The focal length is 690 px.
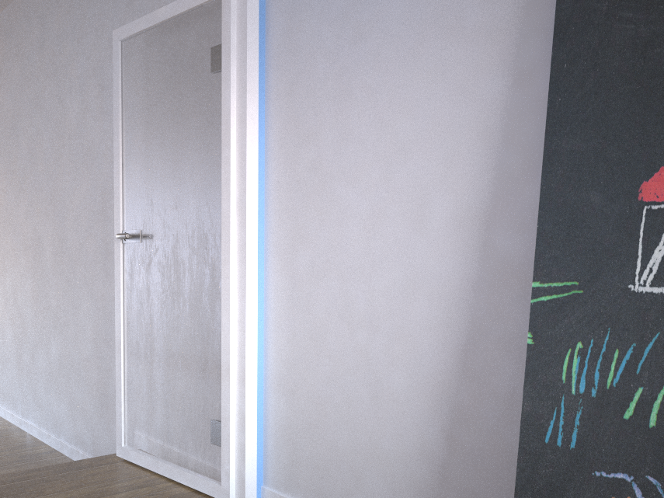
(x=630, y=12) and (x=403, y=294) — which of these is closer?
(x=630, y=12)

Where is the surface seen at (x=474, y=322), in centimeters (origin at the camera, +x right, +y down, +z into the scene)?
(41, 21, 196)

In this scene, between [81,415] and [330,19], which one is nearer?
[330,19]

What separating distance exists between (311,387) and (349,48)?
1.19 metres

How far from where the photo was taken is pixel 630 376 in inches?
57.7

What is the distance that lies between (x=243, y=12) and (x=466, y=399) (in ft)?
5.51

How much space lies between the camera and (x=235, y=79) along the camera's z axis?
272cm

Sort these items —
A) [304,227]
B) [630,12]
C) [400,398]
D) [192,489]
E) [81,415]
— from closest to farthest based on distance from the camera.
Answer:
[630,12] < [400,398] < [304,227] < [192,489] < [81,415]

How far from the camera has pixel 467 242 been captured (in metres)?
1.99

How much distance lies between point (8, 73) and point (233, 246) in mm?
3423

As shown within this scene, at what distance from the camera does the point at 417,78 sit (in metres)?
2.15

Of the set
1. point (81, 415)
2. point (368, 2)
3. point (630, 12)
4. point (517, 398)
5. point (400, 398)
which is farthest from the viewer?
point (81, 415)

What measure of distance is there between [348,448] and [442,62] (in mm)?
1290

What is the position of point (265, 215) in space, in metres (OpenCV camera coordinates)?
(-0.26, -0.13, 2.72)

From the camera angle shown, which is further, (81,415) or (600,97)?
(81,415)

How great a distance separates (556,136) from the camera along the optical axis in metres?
1.68

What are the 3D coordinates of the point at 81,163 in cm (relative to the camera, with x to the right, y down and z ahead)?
(-150, -51, 412)

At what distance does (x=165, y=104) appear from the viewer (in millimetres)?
3045

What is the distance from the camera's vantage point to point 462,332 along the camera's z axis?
1.99 m

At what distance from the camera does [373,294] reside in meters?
2.26

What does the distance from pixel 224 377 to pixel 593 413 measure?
5.15 ft

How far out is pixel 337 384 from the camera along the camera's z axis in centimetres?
239

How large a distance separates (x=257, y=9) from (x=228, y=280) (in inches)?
41.1
